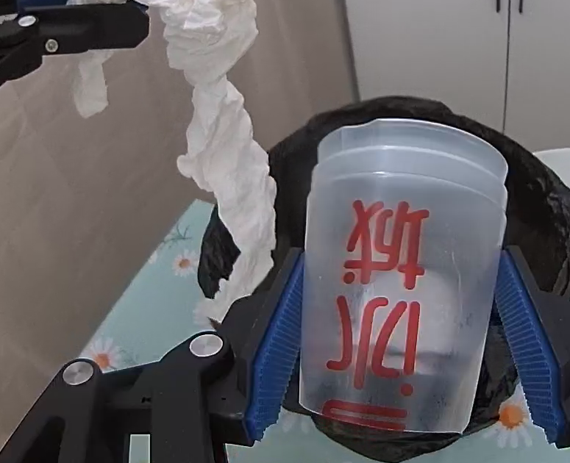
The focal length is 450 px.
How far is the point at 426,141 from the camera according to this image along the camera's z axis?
102 mm

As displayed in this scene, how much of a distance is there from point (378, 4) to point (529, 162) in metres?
1.100

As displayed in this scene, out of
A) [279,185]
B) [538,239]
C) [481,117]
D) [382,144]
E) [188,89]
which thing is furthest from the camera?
[481,117]

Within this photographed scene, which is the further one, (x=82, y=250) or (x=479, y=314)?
(x=82, y=250)

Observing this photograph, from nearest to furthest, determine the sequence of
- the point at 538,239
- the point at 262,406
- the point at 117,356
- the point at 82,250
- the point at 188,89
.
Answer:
the point at 262,406 → the point at 538,239 → the point at 117,356 → the point at 82,250 → the point at 188,89

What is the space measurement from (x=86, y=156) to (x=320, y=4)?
32.05 inches

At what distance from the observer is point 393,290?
0.312 ft

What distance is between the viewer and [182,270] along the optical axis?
1.802ft

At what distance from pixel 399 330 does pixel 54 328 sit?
2.464 feet

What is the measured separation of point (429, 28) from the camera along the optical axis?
1162mm

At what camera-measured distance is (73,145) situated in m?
0.656

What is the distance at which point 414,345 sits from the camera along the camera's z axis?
9.3 cm

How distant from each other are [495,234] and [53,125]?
0.672 m

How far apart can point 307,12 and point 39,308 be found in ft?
3.114

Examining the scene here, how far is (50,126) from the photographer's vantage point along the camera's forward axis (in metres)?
0.611

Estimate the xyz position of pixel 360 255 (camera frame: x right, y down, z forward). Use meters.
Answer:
(0.017, 0.005, 0.100)

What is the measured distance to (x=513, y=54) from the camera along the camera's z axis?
3.540ft

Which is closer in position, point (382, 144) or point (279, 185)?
point (382, 144)

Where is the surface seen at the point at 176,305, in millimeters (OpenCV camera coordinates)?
(-128, 88, 516)

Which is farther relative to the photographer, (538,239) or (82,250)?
(82,250)

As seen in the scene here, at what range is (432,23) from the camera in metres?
1.146

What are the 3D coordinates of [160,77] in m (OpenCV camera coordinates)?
(-0.235, -0.263, 0.767)

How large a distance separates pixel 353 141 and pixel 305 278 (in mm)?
36
